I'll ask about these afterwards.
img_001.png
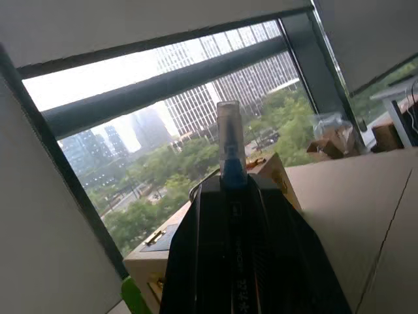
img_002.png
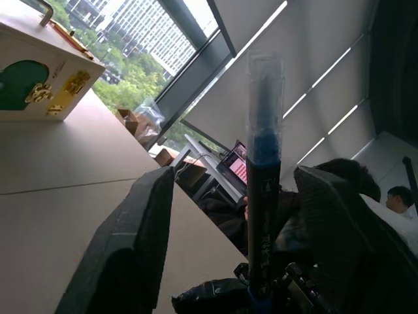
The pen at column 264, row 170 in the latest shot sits 7.9 cm from the camera.
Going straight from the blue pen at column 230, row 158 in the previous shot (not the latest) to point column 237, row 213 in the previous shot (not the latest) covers 1.9 cm.
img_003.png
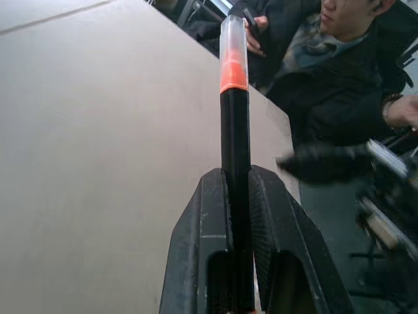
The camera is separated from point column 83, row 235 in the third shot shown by 16.4 cm.
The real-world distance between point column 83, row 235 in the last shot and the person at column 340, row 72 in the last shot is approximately 88.6 cm.
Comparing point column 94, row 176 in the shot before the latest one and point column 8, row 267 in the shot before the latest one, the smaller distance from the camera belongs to point column 8, row 267 in the shot before the latest one.
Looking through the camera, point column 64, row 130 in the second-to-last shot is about 43.5 cm away.
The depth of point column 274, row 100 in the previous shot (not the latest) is 7.6 cm.
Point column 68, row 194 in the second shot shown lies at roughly 32.5 cm from the camera.
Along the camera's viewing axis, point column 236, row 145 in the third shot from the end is 8.8 cm out.
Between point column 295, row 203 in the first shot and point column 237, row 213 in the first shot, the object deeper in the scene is point column 295, row 203 in the first shot.
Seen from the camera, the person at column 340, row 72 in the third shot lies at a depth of 82.0 cm.
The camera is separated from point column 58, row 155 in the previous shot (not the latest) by 37.1 cm.
